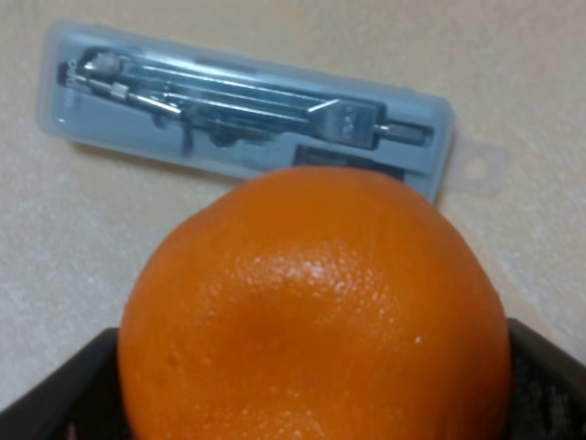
By my estimate, the orange at column 315, row 312 is 0.08 m from the camera.
The camera sees the spot at pixel column 303, row 159 at a depth of 0.17 m.
Checking the spot at pixel column 552, row 271 against the spot at pixel column 330, row 417, the farther from the camera turns out to be the spot at pixel column 552, row 271.
From where the picture was taken, the spot at pixel column 134, row 335 is about 0.09 m away.
The spot at pixel column 111, row 380 lies at roughly 0.09 m from the camera.
The depth at the spot at pixel column 453, row 266 is 0.08 m.
In camera coordinates, the spot at pixel column 186, row 255 has a depth of 0.09 m.
